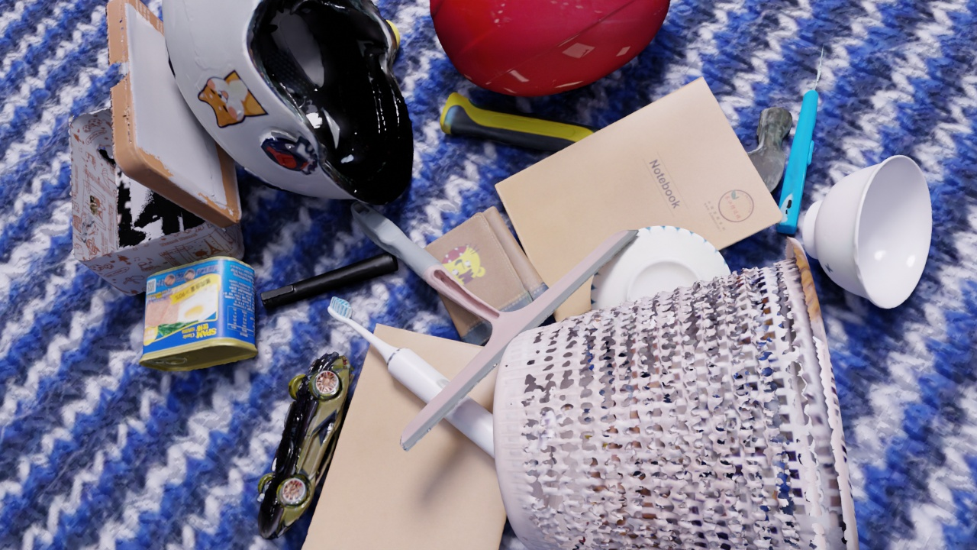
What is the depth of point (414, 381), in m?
0.551
